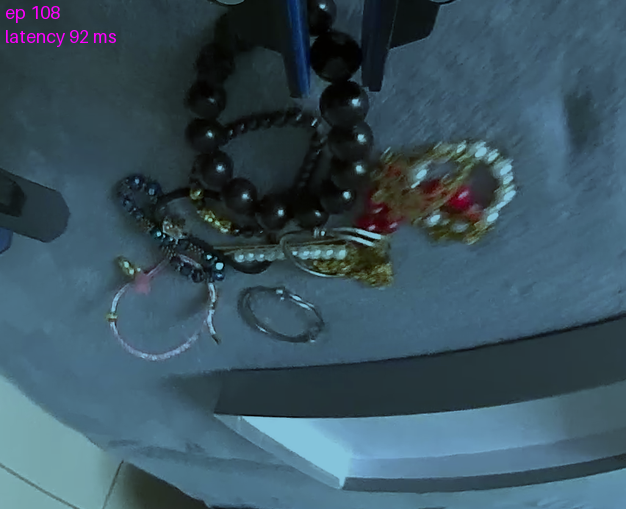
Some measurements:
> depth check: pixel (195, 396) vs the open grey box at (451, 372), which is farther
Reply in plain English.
Of pixel (195, 396) and the open grey box at (451, 372), the more distant from the viewpoint is pixel (195, 396).
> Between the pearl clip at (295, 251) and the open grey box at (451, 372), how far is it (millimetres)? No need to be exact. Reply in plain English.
The direct distance between the open grey box at (451, 372) and the pearl clip at (295, 251) works out to 107 millimetres.
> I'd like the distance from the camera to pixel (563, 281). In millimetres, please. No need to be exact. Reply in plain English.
In this image, the depth of pixel (563, 281) is roughly 182 millimetres.
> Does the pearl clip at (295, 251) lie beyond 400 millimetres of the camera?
no
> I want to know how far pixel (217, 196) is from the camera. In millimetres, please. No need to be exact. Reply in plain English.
Measured from the camera, pixel (217, 196) is 186 millimetres away.
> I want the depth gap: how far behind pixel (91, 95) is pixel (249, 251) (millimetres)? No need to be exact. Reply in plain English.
From the viewpoint, pixel (249, 251) is farther than pixel (91, 95) by approximately 48 millimetres.
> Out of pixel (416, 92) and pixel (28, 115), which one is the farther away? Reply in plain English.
Measured from the camera, the farther of pixel (416, 92) and pixel (28, 115) is pixel (28, 115).
